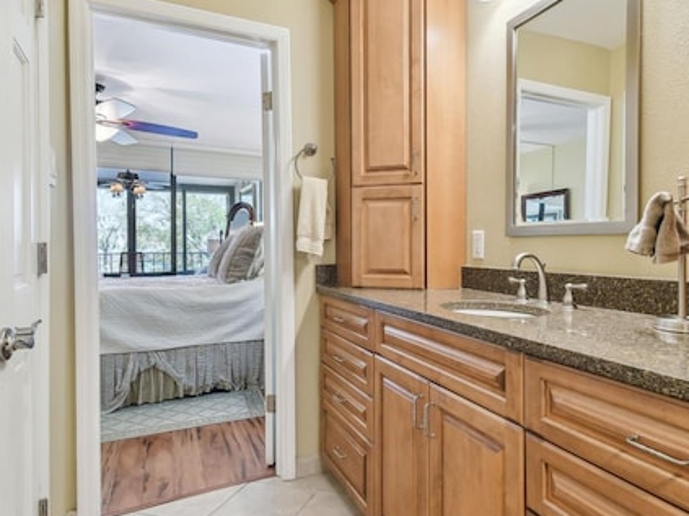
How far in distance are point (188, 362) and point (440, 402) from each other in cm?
255

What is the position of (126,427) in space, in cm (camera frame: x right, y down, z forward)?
(-128, 101, 297)

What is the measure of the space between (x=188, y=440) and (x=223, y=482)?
58 cm

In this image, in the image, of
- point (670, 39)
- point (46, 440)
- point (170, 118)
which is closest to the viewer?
point (670, 39)

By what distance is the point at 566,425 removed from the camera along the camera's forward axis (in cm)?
86

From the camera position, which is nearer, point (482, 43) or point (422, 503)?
point (422, 503)

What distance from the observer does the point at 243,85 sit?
4208 millimetres

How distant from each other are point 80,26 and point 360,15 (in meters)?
1.16

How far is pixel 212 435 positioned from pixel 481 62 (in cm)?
249

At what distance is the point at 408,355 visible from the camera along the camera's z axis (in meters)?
1.46

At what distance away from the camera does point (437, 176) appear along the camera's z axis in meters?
2.08

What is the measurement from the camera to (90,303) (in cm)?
201

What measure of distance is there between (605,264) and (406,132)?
1044 millimetres

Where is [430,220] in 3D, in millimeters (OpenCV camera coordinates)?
(404, -174, 2076)

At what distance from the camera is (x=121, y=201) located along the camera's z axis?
6649mm

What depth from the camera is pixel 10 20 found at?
3.86 feet

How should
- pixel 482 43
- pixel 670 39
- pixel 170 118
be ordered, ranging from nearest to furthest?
pixel 670 39 < pixel 482 43 < pixel 170 118

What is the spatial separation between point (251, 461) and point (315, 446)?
1.18ft

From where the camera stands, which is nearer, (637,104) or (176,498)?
(637,104)

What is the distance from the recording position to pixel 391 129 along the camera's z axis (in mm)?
2099

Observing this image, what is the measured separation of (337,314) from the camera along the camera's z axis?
209 centimetres

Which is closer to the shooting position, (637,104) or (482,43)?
(637,104)

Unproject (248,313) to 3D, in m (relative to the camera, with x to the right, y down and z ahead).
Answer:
(-0.70, 0.41, 3.63)
